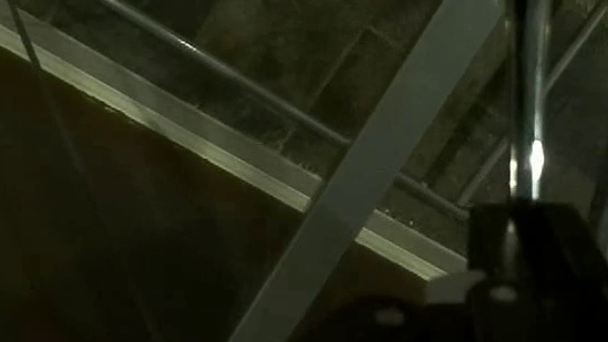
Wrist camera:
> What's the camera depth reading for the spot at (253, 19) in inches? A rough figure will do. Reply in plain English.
The distance between the camera and the spot at (253, 19) comes out to 37in.
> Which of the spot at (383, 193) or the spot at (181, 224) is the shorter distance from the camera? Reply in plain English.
In the depth comparison of the spot at (383, 193) and the spot at (181, 224), the closer one is the spot at (383, 193).
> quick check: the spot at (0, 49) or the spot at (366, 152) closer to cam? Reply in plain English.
In the comparison between the spot at (0, 49) and the spot at (366, 152), the closer to the camera is the spot at (366, 152).
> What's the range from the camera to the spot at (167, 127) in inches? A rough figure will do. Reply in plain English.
The estimated depth of the spot at (167, 127) from the camera is 36in.
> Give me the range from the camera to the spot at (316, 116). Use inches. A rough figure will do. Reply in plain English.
From the viewpoint of this photo, the spot at (316, 116) is 38in away.
